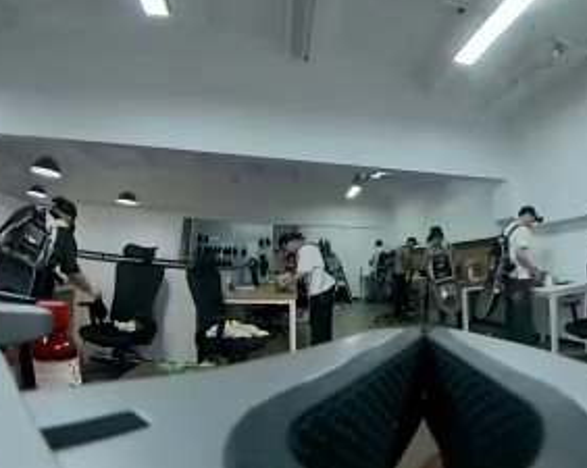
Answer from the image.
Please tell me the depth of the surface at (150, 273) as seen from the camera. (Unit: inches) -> 120.5
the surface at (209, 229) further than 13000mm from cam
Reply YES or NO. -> NO.
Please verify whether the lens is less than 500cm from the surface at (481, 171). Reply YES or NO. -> YES.
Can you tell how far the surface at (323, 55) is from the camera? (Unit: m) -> 3.336
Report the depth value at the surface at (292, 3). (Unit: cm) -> 256.0
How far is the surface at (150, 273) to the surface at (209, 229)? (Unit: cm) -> 339.6
